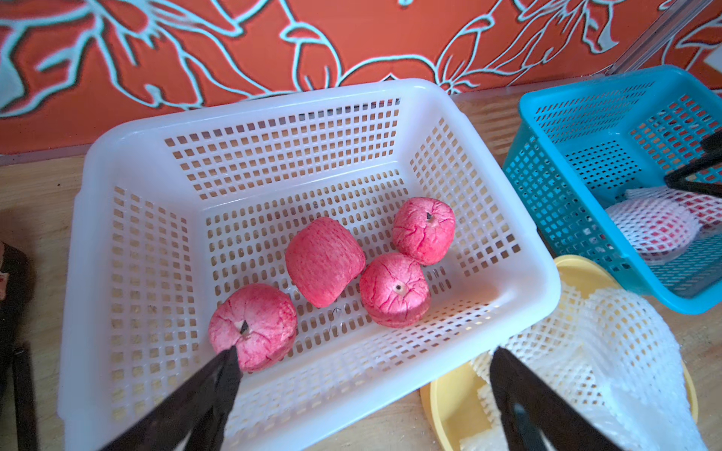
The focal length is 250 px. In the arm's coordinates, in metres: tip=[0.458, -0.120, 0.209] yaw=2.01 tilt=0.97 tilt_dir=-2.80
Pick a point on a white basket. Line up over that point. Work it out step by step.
White basket: at (273, 105)
Where the gripper would land: (344, 362)
Gap right in the image ~ -0.082 m
Gap up in the image ~ 0.215 m
Image right, in the arm's axes = (cos(yaw), sin(yaw)) = (cos(2.01), sin(2.01)) = (-0.425, 0.905)
Image up, in the arm's axes = (-sin(yaw), cos(yaw)) = (-0.905, -0.425)
Move = gap right * image right + gap up * image up = -0.082 * (-0.425, 0.905) + 0.215 * (-0.905, -0.425) = (-0.160, -0.166) m
Goal = tip + move = (0.458, -0.120) + (-0.160, -0.166) = (0.298, -0.286) m
Distance to move = sqrt((-0.160)**2 + (-0.166)**2) = 0.231 m
Lined up to begin with (within 0.02 m)? 0.231 >= 0.02, so no
